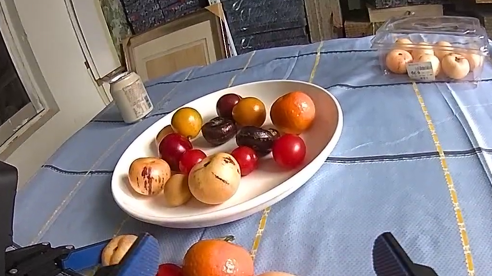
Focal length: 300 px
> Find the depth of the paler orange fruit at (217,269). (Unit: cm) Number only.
16.5
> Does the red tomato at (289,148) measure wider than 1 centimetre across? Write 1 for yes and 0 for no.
1
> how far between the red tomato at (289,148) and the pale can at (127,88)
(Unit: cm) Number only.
36.8
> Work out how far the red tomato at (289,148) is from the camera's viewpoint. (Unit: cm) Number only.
25.8
